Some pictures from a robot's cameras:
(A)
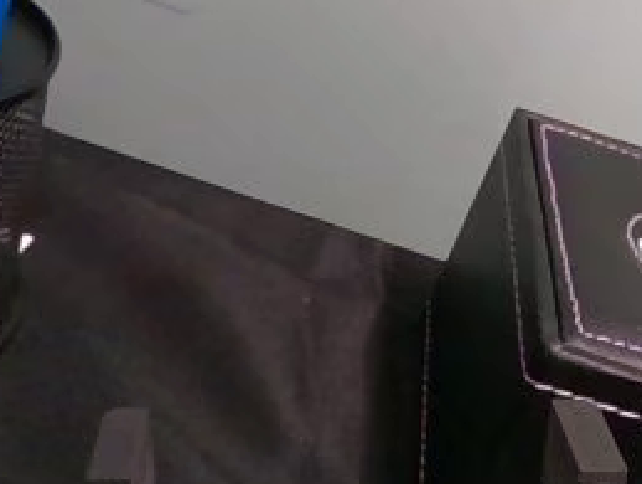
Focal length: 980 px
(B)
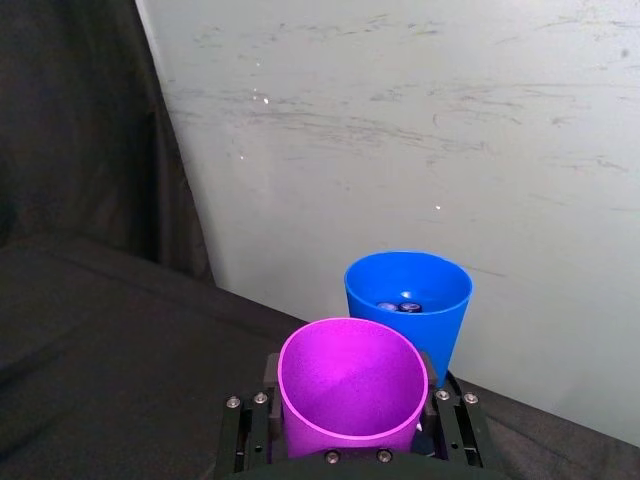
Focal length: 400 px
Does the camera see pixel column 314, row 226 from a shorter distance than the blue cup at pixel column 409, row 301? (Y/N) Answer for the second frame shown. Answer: N
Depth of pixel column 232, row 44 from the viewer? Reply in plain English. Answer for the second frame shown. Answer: Pixel column 232, row 44 lies at roughly 67.8 centimeters from the camera.
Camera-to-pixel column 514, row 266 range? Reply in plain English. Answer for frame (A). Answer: The image puts pixel column 514, row 266 at a depth of 26.9 centimeters.
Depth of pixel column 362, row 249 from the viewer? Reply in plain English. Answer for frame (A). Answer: The depth of pixel column 362, row 249 is 40.6 centimeters.
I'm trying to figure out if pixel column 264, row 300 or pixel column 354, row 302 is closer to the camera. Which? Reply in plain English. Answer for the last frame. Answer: Checking pixel column 264, row 300 against pixel column 354, row 302, the one with less depth is pixel column 354, row 302.
